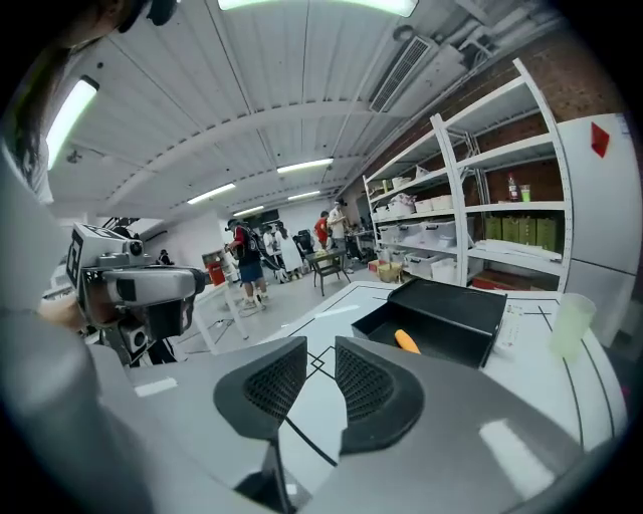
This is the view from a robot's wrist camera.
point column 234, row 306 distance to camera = 5 ft
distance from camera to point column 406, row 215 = 7 ft
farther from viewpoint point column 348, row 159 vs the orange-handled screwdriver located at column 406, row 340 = Point column 348, row 159
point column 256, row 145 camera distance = 8 ft
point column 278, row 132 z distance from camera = 7 ft
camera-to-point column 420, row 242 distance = 6 ft
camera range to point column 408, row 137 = 7 ft
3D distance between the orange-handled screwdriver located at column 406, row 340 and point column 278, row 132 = 11 ft
